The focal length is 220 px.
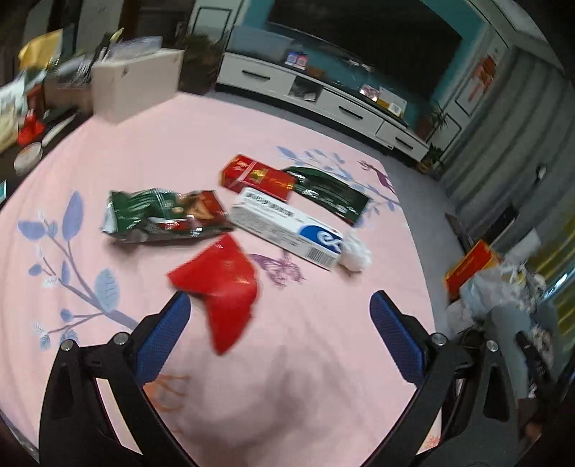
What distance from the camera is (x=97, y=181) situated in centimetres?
20.8

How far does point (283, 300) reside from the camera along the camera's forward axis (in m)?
0.209

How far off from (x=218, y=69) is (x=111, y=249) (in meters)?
1.816

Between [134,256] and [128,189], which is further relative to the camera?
[128,189]

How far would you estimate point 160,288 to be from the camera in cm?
17.3

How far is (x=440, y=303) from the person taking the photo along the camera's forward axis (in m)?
0.892

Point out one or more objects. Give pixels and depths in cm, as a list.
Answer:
- red packet (255, 175): 27.8 cm
- white box (132, 83): 26.2 cm
- dark green pouch (330, 192): 31.0 cm
- crumpled tissue (355, 253): 23.3 cm
- pink tablecloth (144, 151): 26.8 cm
- red wrapper (223, 287): 16.0 cm

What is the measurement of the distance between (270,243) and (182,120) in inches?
11.79

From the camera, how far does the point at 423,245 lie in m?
1.148

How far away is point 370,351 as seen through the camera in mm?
201

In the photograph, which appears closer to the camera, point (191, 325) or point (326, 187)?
point (191, 325)

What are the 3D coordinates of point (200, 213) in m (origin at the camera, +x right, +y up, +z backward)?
(-0.079, 0.018, -0.213)

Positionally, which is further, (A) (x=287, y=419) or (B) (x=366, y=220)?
(B) (x=366, y=220)

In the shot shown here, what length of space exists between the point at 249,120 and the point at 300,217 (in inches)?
11.23

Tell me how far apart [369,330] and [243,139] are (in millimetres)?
353

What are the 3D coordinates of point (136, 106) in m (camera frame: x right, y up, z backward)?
(-0.276, 0.241, -0.308)

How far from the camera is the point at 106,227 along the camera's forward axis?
0.148 m

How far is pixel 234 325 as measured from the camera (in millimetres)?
160
